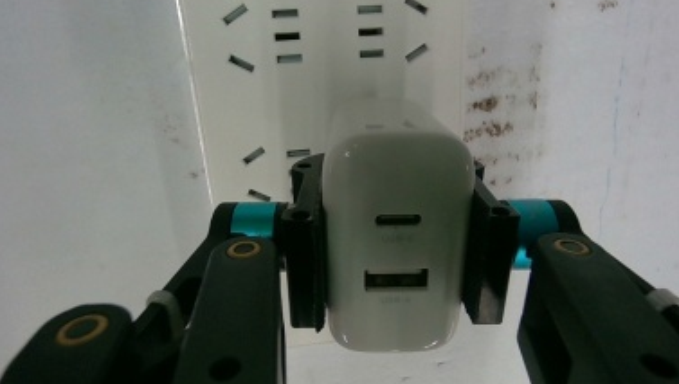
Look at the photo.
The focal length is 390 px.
- the surface at [161, 35] depth: 14 centimeters.
- greater camera distance (the surface at [289, 377], the surface at [258, 137]): The surface at [289, 377].
- which nearer the surface at [49, 80] vs the surface at [624, 163]: The surface at [49, 80].
- the surface at [624, 163] to the surface at [258, 137] straight line: 16 centimeters.
